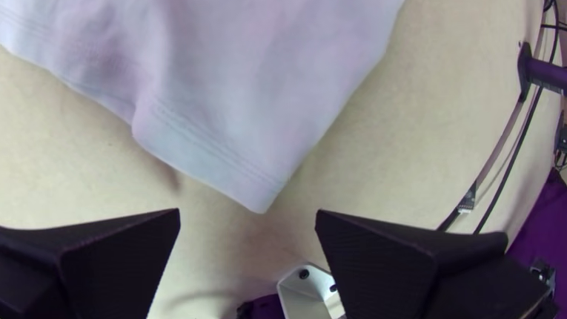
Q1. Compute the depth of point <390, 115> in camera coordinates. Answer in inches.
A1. 5.3

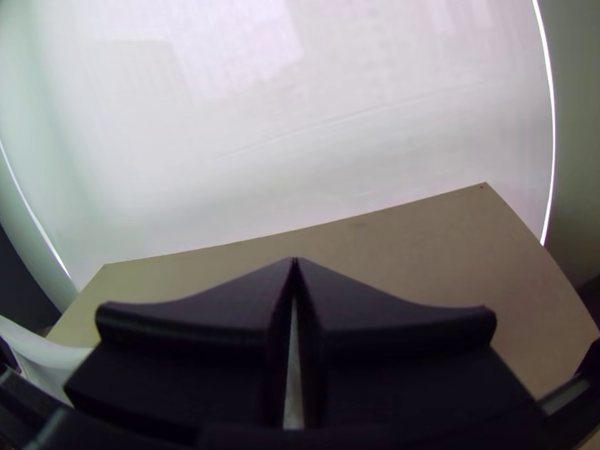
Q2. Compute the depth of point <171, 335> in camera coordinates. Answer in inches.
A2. 1.5

